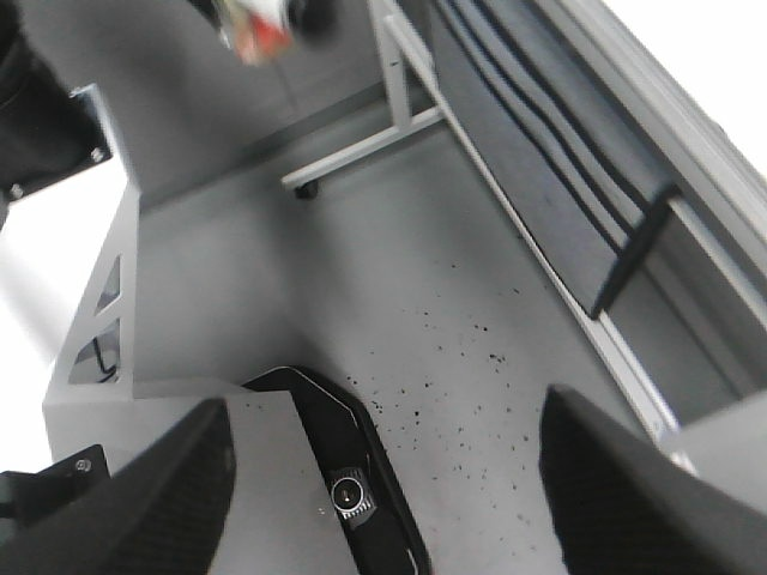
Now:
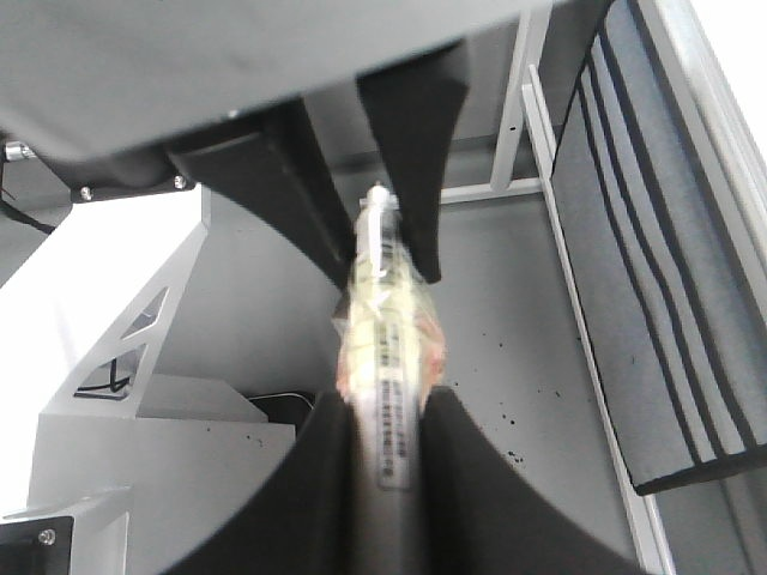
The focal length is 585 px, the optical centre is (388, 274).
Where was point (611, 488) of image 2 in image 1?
[588, 353]
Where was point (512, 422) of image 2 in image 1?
[485, 329]
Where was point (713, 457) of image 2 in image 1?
[626, 236]
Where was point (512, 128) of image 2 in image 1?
[393, 63]
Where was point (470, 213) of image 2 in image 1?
[387, 160]
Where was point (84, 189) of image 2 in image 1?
[14, 187]
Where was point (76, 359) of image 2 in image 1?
[59, 344]
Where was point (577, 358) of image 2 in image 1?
[523, 254]
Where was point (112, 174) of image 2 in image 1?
[33, 165]
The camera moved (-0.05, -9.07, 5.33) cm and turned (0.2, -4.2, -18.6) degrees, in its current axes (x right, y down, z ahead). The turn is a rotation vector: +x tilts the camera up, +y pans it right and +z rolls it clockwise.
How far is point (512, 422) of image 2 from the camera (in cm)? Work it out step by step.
Same point in image 1: (485, 329)
Lens distortion: small
With the camera's turn undone = (485, 329) rotated by (-0.2, 4.2, 18.6) degrees = (506, 367)
Parallax in y = 367 - 422 = -55 px
Pixels from centre = 367 - 274 = 93 px
Depth = (focal length × move down - pixels from centre × move ahead) / parallax = (585 × (-9.07) - 93 × 5.33) / (-55) = (-5305.95 - 495.69) / (-55) = -5801.64 / (-55) = 105.5 cm
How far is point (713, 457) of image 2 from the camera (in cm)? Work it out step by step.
Same point in image 1: (626, 236)
Lens distortion: small
With the camera's turn undone = (626, 236) rotated by (-0.2, 4.2, 18.6) degrees = (676, 324)
Parallax in y = 324 - 457 = -133 px
Pixels from centre = 324 - 274 = 50 px
Depth = (focal length × move down - pixels from centre × move ahead) / parallax = (585 × (-9.07) - 50 × 5.33) / (-133) = (-5305.95 - 266.5) / (-133) = -5572.45 / (-133) = 41.9 cm
